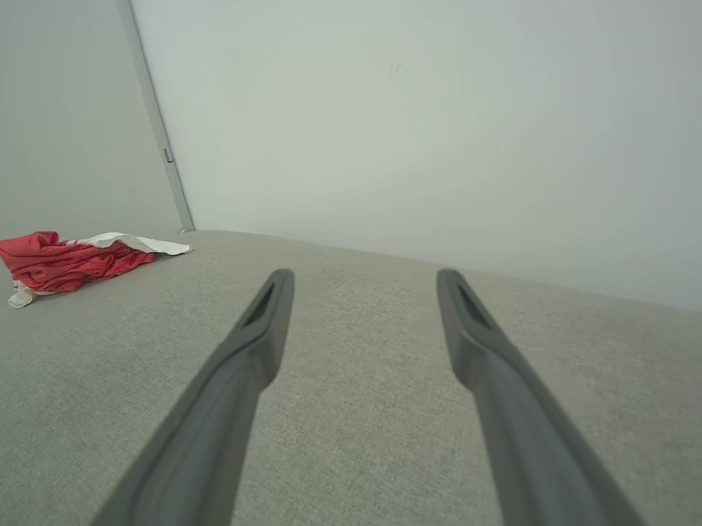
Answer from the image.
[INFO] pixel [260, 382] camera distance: 8.1 centimetres
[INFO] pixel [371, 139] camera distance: 64.3 centimetres
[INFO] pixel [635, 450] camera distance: 21.0 centimetres
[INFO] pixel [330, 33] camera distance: 60.7 centimetres
